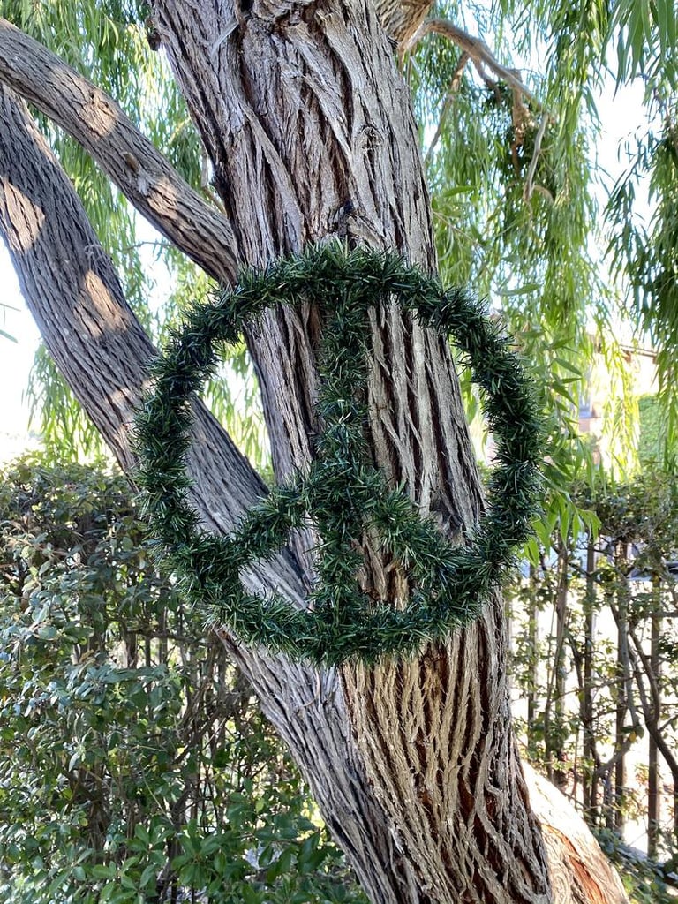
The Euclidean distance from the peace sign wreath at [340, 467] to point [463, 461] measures 0.26 m.
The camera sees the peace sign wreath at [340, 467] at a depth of 1.36 m.
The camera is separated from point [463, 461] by 1.54 m.
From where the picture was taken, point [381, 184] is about 1.48 m away.
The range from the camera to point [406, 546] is 1.35 m.
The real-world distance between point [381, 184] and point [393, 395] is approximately 0.31 m.
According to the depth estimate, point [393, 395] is 1.45 m from the camera.
